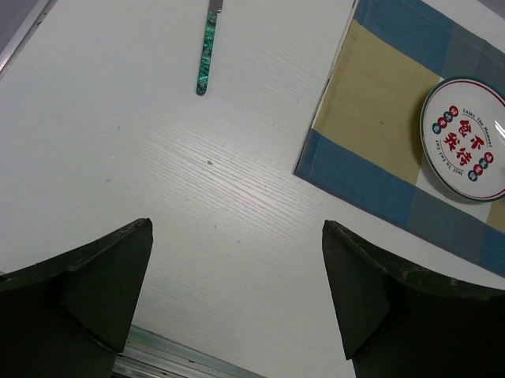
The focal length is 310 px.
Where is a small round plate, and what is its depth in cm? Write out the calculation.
Position in the image: (463, 110)
Edge pixels: (462, 77), (462, 196)
Size in pixels = 196 - 77 = 119 px
Actual size: about 18.9 cm
Distance = focal length * actual size / size in pixels = 310 * 18.9 / 119 = 49.2 cm
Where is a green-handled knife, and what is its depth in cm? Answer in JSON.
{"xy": [211, 31], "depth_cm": 40.3}
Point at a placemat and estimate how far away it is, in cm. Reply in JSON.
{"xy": [361, 155], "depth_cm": 43.7}
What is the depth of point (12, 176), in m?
0.334
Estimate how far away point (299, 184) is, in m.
0.412
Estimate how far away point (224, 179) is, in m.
0.389
